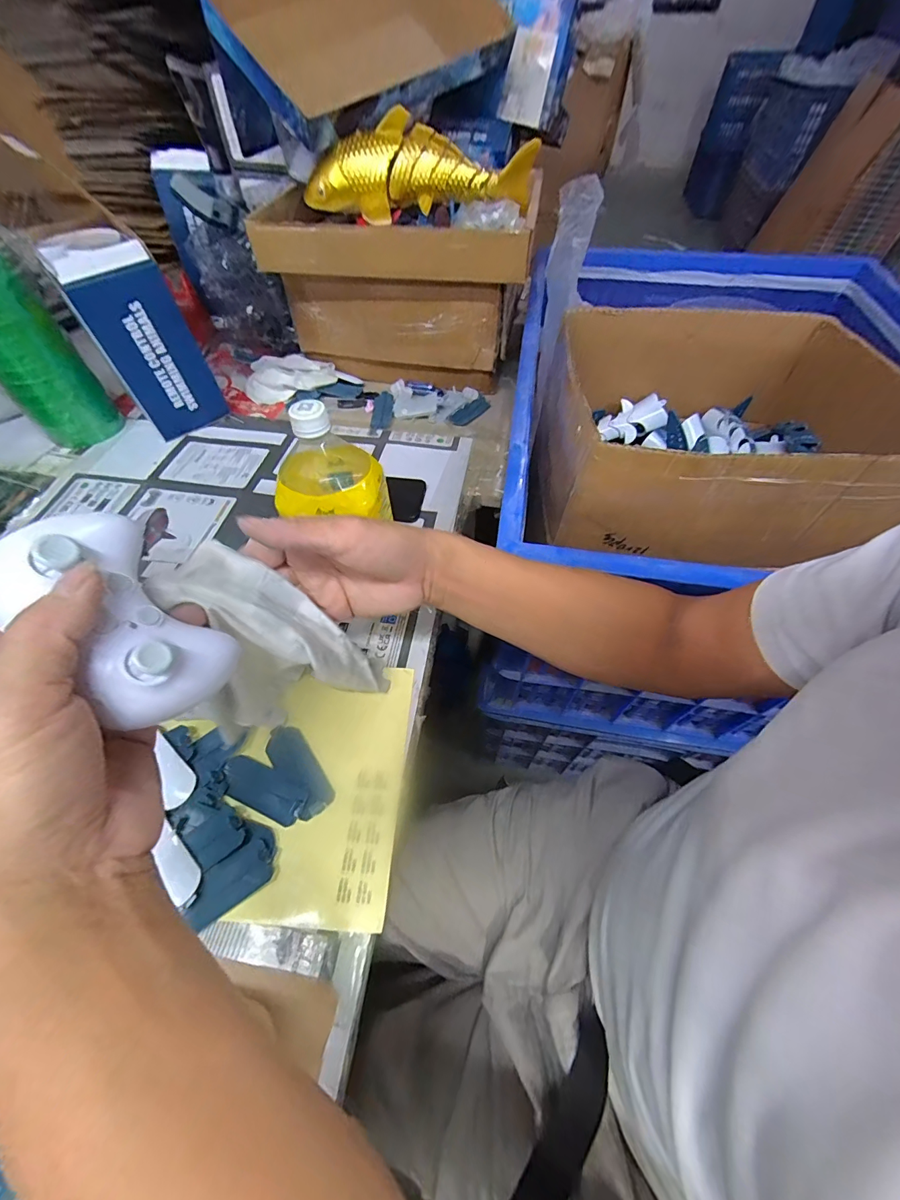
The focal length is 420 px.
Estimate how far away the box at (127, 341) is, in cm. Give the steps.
Edges: (78, 230), (204, 426)
True size ~ 33.5 cm
Size in the image = sqrt((204 - 78)**2 + (426 - 230)**2) = 233 px
Distance = focal length * true size / size in the image = 420 * 33.5 / 233 = 60.4 cm
